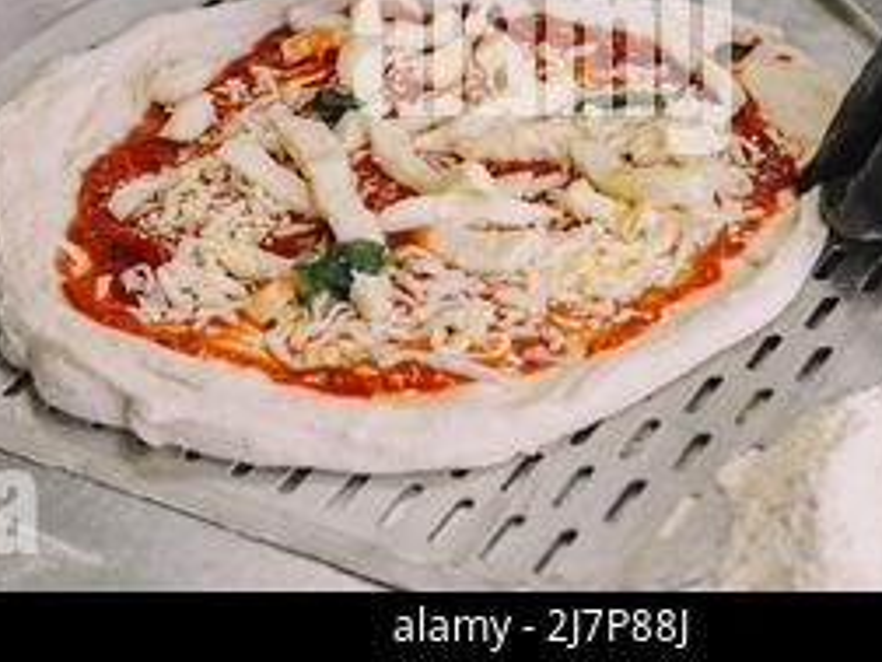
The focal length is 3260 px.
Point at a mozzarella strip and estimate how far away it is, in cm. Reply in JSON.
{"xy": [463, 211], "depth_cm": 110.7}
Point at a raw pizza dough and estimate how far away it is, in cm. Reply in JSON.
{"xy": [250, 401], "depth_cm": 103.8}
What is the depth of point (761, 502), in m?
1.013
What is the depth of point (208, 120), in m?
1.171
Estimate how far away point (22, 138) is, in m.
1.160
